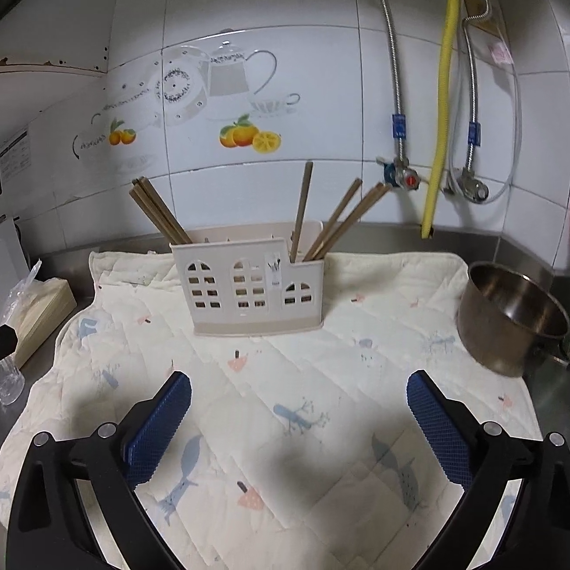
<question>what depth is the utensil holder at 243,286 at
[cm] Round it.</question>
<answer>Looks like 34 centimeters.</answer>
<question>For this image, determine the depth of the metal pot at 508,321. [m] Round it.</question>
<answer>Approximately 0.24 meters.</answer>
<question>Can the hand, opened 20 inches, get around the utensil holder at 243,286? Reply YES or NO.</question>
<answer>YES</answer>
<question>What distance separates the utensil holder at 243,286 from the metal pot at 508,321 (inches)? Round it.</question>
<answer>I'd say 13 inches.</answer>
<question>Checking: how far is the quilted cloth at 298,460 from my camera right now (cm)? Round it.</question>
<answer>Somewhere near 22 centimeters.</answer>
